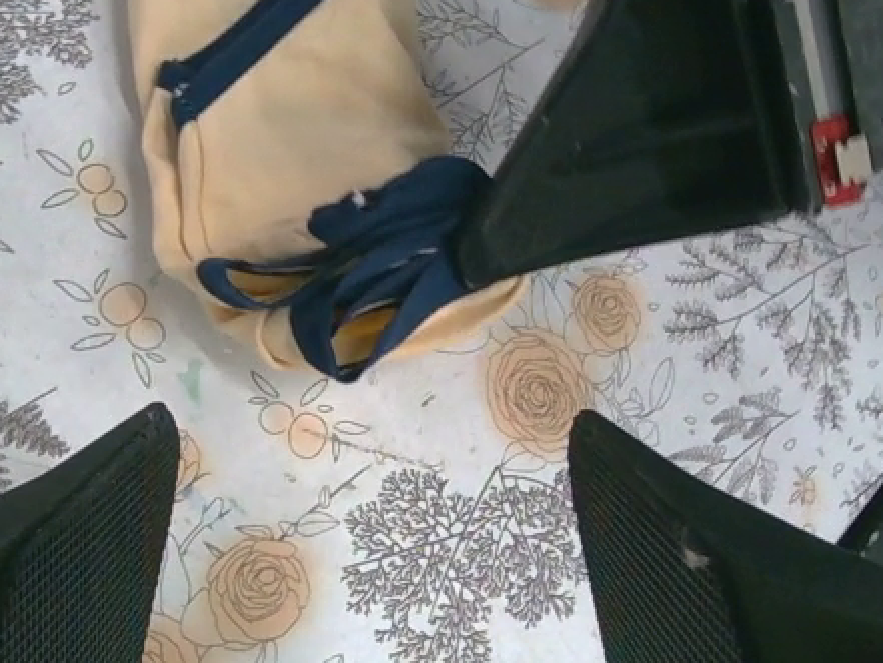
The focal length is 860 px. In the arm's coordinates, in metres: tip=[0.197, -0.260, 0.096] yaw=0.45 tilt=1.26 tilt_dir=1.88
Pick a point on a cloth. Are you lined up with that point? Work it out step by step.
Cloth: at (293, 121)
Spot straight below the gripper: (250, 496)
Offset right in the picture: about 0.000 m
Offset up in the picture: about 0.100 m
Picture right, in the arm's axes = (cos(yaw), sin(yaw)) = (cos(0.45), sin(0.45)) = (0.900, 0.435)
Picture up, in the arm's axes = (-sin(yaw), cos(yaw)) = (-0.435, 0.900)
Move = offset right * picture right + offset up * picture up = 0.000 * (0.900, 0.435) + 0.100 * (-0.435, 0.900) = (-0.044, 0.090) m
Goal = tip + move = (0.197, -0.260) + (-0.044, 0.090) = (0.153, -0.170) m
Distance to move = sqrt((-0.044)^2 + 0.090^2) = 0.100 m
Lined up (within 0.02 m)? 0.100 >= 0.02, so no
